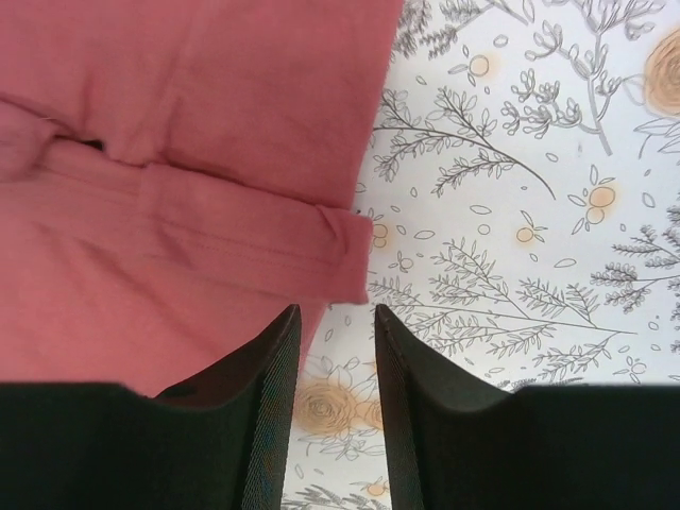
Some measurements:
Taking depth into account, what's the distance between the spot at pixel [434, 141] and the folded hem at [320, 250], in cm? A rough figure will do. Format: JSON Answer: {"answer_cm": 8}
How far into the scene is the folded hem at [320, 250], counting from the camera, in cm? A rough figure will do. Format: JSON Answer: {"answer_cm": 20}
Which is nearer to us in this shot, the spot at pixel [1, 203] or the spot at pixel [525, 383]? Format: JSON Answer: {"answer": "spot at pixel [1, 203]"}
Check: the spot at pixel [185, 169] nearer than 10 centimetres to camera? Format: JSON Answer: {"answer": false}
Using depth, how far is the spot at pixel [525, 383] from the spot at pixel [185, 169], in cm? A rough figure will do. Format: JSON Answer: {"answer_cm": 23}
